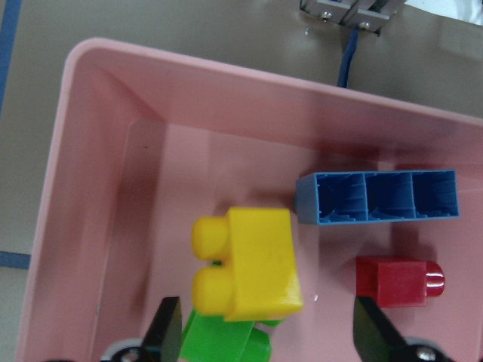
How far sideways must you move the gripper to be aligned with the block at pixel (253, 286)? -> left by 0.3in
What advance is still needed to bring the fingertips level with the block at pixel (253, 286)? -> roughly 1.2in
